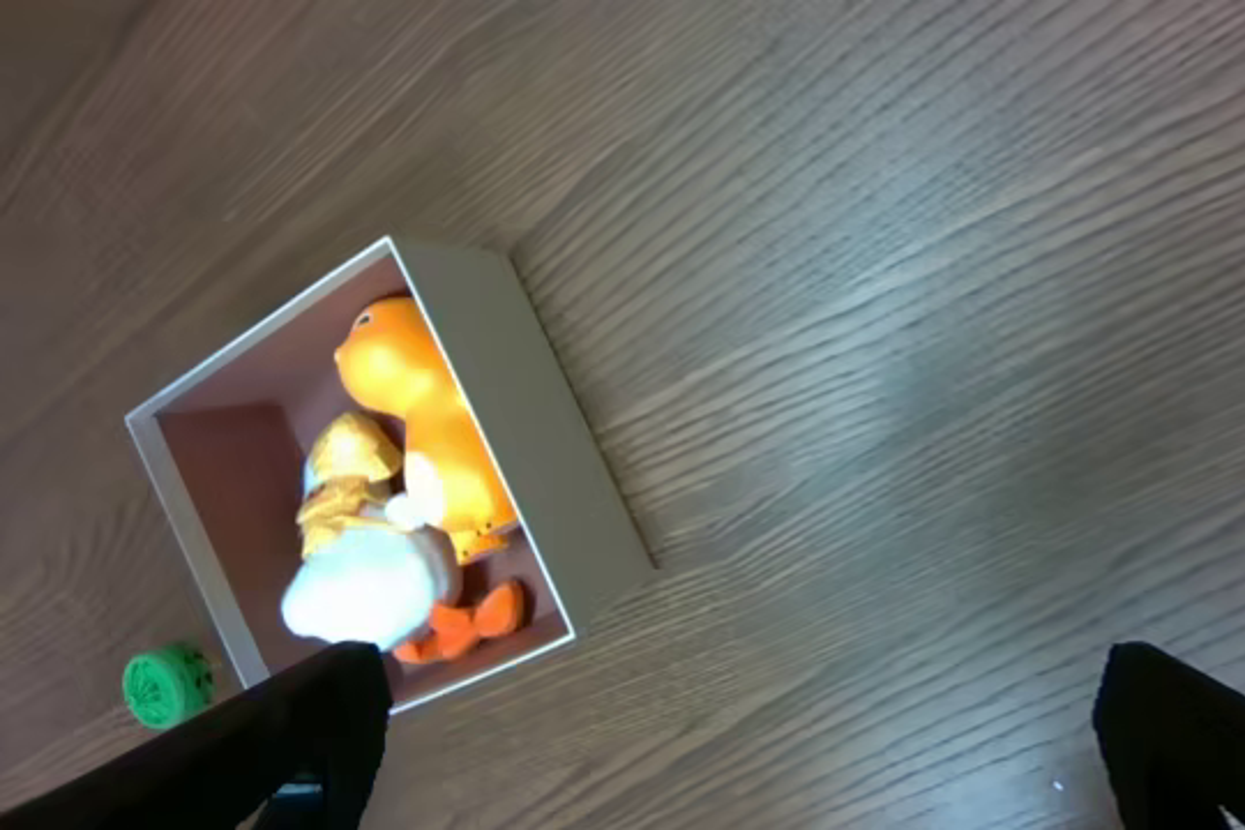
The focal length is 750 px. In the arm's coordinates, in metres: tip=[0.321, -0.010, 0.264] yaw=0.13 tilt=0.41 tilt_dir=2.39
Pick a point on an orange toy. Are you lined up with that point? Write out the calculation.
Orange toy: pixel (393, 365)
Where the gripper would land: (888, 421)
Offset right in the picture ≈ -0.232 m
Offset up in the picture ≈ 0.026 m
Picture right, in the arm's axes = (cos(yaw), sin(yaw)) = (cos(0.13), sin(0.13)) = (0.992, 0.130)
Picture up, in the arm's axes = (-sin(yaw), cos(yaw)) = (-0.130, 0.992)
Move = offset right × picture right + offset up × picture up = -0.232 × (0.992, 0.130) + 0.026 × (-0.130, 0.992) = (-0.234, -0.004) m
Goal = tip + move = (0.321, -0.010) + (-0.234, -0.004) = (0.087, -0.014) m
Distance to move = √((-0.234)² + (-0.004)²) = 0.234 m
Lined up (within 0.02 m)? 0.234 ≥ 0.02, so no
